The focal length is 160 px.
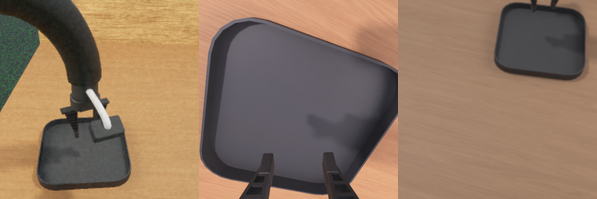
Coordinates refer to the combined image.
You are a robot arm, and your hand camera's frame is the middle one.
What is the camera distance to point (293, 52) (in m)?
0.198

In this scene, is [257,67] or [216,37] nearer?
[216,37]

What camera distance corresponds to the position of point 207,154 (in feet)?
0.835

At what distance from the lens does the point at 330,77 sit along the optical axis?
214mm

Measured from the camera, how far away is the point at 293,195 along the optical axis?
327 millimetres

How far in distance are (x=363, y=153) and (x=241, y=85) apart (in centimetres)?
21.2

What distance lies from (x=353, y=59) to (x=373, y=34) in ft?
0.117

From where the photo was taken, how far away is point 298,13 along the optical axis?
0.598 feet

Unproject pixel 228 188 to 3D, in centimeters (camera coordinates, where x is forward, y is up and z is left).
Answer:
(31.1, -16.6, 13.1)

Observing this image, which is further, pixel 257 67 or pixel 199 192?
pixel 199 192

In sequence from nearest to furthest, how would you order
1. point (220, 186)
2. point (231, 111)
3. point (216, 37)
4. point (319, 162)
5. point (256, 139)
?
point (216, 37) → point (231, 111) → point (256, 139) → point (319, 162) → point (220, 186)

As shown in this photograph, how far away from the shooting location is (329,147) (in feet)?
0.880

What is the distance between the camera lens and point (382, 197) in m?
0.338

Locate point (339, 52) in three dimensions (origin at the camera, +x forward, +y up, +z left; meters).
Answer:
(0.199, 0.057, -0.050)

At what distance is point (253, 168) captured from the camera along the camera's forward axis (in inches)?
11.23

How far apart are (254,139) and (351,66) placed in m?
0.177

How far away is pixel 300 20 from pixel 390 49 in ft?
0.383
